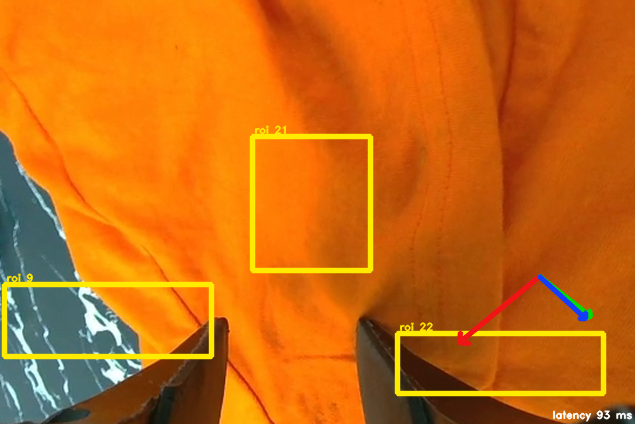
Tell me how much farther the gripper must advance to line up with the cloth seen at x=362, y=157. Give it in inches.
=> 0.8 inches
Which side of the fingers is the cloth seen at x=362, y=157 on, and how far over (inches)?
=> right by 0.8 inches
